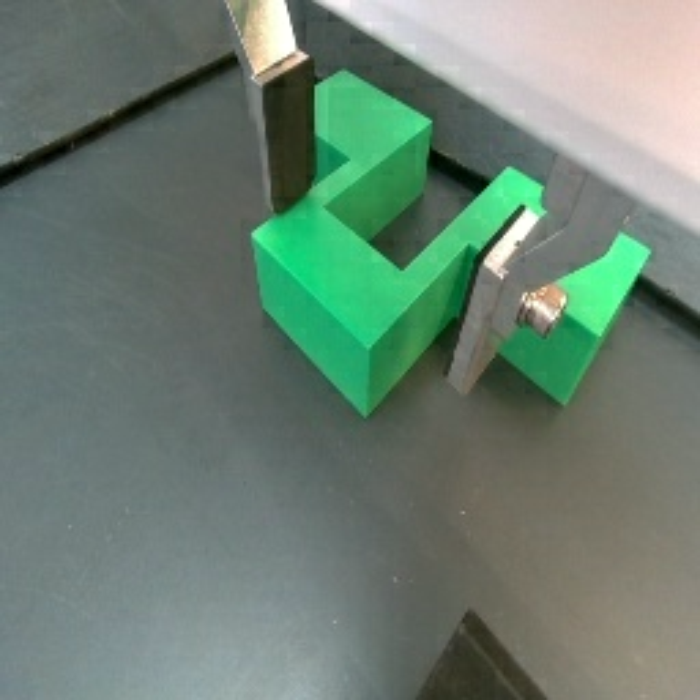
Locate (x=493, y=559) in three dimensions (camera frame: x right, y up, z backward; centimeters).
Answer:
(4.7, -4.8, -13.2)

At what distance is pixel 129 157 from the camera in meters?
0.243

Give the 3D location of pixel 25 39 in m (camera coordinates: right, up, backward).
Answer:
(-0.171, 0.127, -0.230)

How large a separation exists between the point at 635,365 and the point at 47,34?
31.8 centimetres

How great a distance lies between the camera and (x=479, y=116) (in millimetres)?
221

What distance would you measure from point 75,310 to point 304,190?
108 millimetres

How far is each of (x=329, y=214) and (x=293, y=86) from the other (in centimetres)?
3.7

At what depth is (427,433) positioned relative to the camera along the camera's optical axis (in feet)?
0.504

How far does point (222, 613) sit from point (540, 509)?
10.2cm

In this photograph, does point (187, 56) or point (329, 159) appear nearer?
point (329, 159)

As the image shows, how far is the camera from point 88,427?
0.509ft

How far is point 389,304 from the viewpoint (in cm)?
14.3

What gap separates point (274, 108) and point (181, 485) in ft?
0.332

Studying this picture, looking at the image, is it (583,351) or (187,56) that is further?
(187,56)

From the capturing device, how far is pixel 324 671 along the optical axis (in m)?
0.117

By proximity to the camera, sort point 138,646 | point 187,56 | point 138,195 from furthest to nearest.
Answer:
point 187,56 > point 138,195 > point 138,646

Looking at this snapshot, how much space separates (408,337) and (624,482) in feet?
0.267

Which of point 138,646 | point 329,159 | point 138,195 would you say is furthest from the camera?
point 138,195

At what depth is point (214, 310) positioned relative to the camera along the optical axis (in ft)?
0.602

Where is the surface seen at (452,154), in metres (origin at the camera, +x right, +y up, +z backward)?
(0.058, 0.078, -0.225)

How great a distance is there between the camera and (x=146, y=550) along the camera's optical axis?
0.437ft

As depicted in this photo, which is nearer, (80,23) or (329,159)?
(329,159)

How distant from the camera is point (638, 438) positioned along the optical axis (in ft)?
0.499
